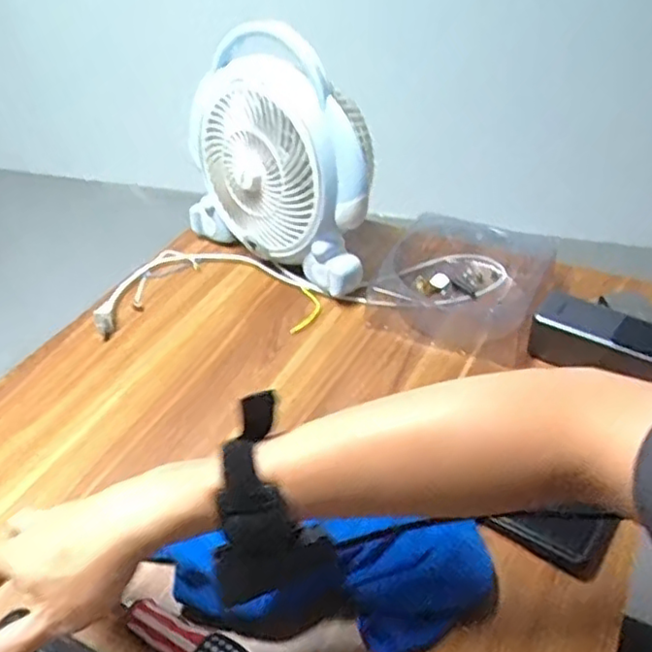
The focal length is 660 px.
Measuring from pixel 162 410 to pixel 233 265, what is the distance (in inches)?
9.46

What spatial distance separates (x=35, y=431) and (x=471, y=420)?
1.482ft

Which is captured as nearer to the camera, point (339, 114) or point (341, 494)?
point (341, 494)

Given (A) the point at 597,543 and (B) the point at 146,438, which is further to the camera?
(B) the point at 146,438

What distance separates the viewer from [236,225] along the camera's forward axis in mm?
798

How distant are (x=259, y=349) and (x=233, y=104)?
277mm

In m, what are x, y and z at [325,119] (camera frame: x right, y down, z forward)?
(0.000, -0.208, 0.664)

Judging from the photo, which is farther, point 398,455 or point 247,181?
point 247,181

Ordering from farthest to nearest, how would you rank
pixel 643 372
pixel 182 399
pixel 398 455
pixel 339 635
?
pixel 182 399 → pixel 643 372 → pixel 339 635 → pixel 398 455

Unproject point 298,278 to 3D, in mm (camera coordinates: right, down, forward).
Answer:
(-33, -56, 777)

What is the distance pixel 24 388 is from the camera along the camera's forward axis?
0.65 metres

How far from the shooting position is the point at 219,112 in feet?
2.47

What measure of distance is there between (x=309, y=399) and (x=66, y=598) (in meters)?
0.32

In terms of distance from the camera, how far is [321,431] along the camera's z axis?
0.34 metres

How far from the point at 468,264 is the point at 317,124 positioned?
9.73 inches

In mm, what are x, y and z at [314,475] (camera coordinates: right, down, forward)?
(-6, 78, 341)

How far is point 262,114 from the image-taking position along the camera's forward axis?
70.6 centimetres

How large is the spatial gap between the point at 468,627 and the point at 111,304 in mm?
512

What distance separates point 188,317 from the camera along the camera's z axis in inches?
29.13

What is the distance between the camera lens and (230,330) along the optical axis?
0.72 metres

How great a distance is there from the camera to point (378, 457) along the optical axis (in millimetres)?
337

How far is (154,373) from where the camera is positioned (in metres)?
0.67

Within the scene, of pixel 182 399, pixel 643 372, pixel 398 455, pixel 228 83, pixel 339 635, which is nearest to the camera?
pixel 398 455
